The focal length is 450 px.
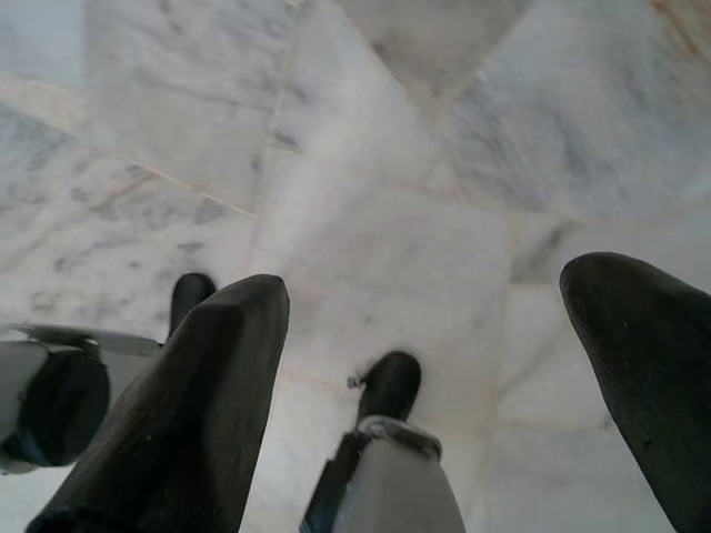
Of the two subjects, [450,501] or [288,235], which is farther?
[288,235]

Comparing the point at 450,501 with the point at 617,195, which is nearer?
the point at 450,501

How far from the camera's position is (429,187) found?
0.640 metres

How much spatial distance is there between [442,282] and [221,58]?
0.470 metres

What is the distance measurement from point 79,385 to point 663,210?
0.702 meters

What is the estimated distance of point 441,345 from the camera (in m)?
0.642

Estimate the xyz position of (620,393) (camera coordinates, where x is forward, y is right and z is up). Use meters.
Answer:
(0.082, 0.049, -0.025)

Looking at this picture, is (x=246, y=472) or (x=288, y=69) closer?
(x=246, y=472)

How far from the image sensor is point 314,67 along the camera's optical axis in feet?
2.143

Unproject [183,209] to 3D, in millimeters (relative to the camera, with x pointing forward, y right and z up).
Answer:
(676, -259, 78)

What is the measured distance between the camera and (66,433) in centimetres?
29.3

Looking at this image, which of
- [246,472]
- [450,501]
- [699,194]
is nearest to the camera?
[246,472]

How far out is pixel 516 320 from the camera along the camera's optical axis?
2.066ft

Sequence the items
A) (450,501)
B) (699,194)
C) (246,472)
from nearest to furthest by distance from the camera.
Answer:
(246,472) < (450,501) < (699,194)

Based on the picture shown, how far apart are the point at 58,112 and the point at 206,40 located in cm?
26.4

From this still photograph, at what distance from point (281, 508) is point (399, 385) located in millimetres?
261

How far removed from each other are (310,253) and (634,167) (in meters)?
0.469

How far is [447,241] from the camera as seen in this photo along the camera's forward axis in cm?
63.8

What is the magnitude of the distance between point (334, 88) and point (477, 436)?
21.50 inches

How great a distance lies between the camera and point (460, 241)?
636mm

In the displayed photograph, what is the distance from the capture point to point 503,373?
0.633 metres

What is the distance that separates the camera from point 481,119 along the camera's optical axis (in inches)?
24.79

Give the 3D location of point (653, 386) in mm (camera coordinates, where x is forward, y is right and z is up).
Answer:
(71, 48, -20)
